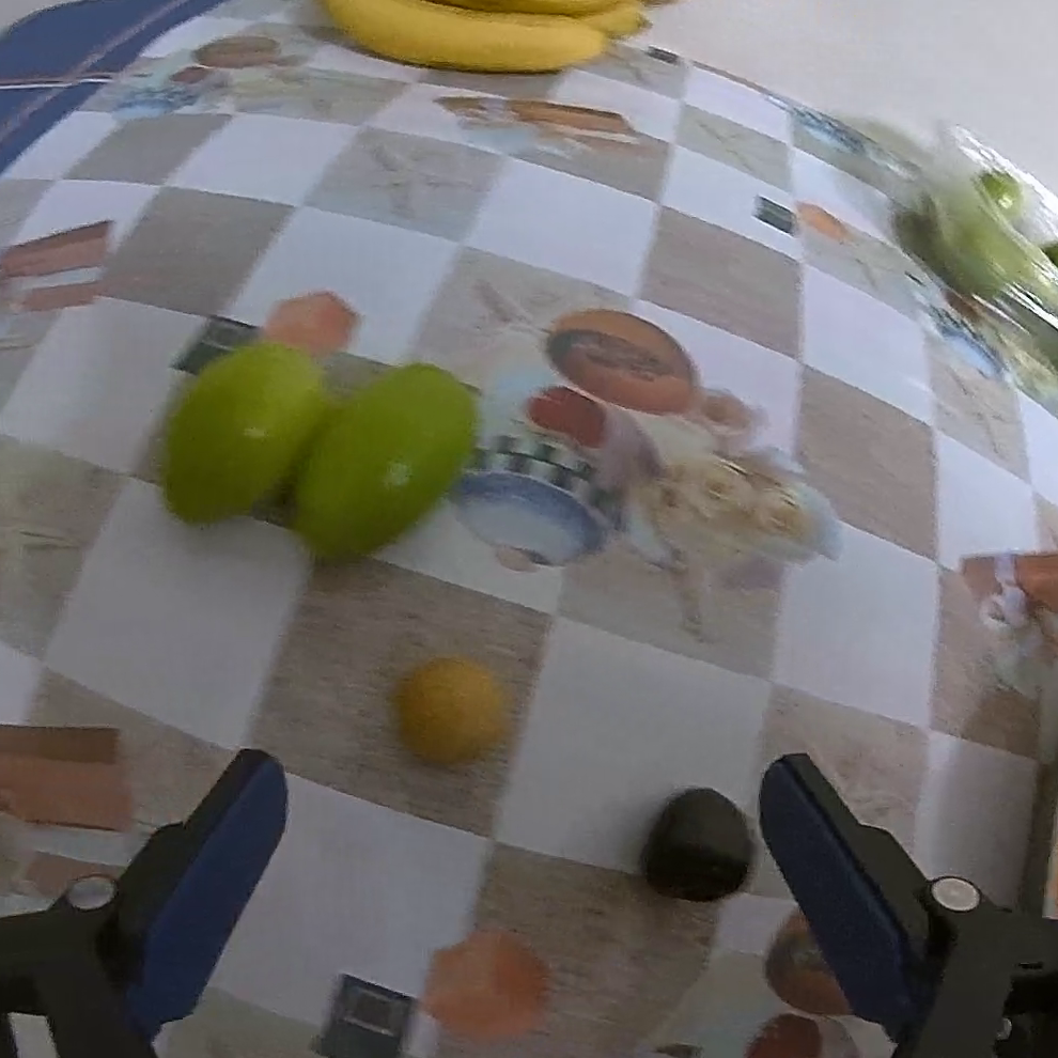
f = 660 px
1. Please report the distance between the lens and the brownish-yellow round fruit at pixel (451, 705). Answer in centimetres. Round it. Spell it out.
fourteen centimetres
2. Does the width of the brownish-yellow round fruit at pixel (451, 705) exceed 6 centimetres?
no
